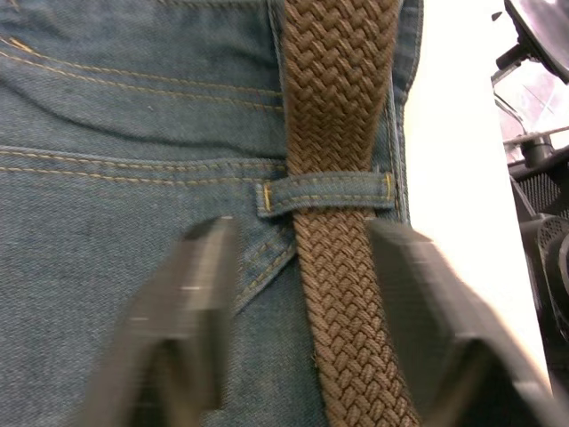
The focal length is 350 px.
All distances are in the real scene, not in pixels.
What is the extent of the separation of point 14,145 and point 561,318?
0.28 meters

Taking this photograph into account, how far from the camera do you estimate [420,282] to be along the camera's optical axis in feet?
0.22

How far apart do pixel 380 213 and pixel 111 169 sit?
98mm

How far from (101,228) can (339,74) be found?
9.1 cm

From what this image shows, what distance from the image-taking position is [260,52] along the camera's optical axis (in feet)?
0.50

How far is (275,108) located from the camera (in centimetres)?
14.4

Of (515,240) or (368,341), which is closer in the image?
(368,341)

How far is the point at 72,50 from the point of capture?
5.17 inches

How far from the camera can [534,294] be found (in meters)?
0.20

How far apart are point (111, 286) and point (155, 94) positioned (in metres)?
0.07

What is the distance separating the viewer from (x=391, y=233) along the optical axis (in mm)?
83

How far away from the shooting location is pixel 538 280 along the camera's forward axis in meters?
0.20

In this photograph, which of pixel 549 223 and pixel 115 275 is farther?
pixel 549 223

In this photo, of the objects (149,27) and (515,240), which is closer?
(149,27)

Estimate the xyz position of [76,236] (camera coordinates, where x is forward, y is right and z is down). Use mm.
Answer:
(109, -65, 8)

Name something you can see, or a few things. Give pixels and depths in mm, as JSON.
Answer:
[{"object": "braided belt", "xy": [334, 222], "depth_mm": 123}]

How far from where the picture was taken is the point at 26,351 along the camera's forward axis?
95 mm

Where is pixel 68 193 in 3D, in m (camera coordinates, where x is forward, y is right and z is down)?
(0.112, -0.069, -0.006)
